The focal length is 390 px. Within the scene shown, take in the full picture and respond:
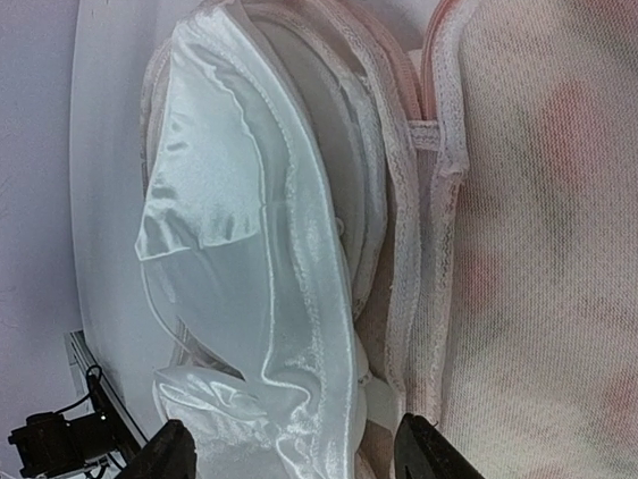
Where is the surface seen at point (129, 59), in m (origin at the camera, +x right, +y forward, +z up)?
(-0.158, 0.279, 0.154)

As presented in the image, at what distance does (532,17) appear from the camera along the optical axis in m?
0.089

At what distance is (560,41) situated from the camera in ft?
0.282

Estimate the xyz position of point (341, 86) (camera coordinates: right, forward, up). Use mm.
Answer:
(7, 112, 46)

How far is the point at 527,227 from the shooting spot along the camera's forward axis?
10.3 centimetres

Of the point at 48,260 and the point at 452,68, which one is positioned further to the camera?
the point at 48,260

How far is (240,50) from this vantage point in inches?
4.20

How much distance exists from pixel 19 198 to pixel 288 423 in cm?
53.4

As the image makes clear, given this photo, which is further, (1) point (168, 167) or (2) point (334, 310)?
(1) point (168, 167)

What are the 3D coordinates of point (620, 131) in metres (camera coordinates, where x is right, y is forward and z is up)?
(0.081, 0.080, 0.029)

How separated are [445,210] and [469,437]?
3.28 inches

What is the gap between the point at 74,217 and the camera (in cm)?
48.8

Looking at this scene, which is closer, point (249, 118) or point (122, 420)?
point (249, 118)

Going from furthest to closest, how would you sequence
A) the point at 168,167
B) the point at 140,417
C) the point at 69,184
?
the point at 69,184, the point at 140,417, the point at 168,167

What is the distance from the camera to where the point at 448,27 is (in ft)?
0.321

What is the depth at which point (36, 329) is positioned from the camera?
1.650ft

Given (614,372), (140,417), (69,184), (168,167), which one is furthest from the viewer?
(69,184)

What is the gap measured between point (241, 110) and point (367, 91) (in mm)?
39

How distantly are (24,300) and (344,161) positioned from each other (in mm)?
594

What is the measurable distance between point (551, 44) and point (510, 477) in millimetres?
142

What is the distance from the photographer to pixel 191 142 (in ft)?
0.519

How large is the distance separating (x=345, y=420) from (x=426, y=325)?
0.038 meters

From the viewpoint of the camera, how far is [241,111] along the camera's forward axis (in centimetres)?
11.5
